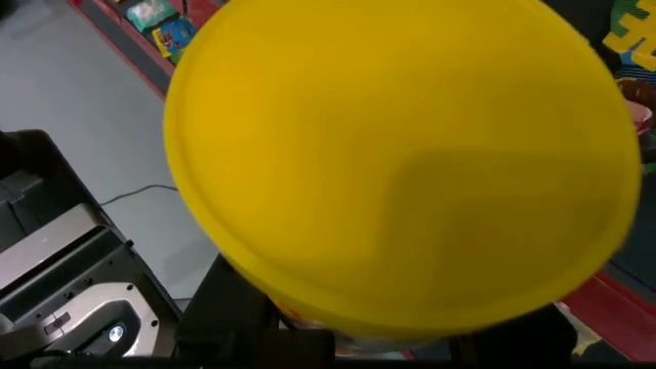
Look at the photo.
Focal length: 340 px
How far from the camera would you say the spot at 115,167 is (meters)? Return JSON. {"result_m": 1.42}
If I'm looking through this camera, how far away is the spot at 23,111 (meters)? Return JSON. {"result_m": 1.59}
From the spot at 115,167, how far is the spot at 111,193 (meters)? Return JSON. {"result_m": 0.12}
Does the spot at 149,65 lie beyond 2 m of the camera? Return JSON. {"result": false}
